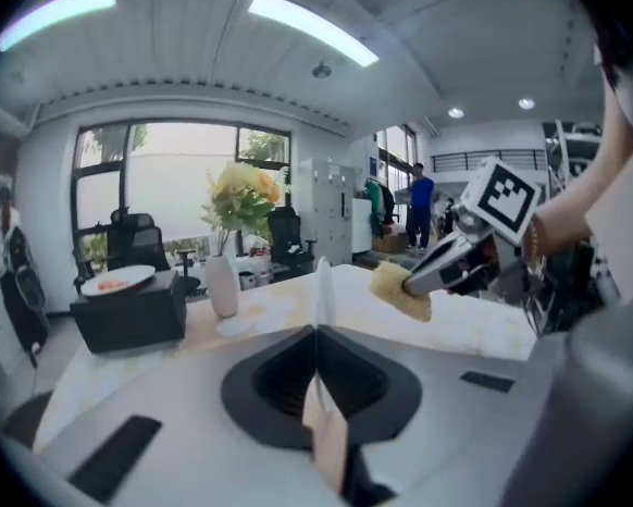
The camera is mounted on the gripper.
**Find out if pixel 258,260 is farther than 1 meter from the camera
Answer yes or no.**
yes

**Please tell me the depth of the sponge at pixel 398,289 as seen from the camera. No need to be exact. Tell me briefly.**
It's roughly 0.2 meters from the lens.

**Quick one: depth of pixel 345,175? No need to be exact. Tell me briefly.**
About 2.5 meters from the camera.

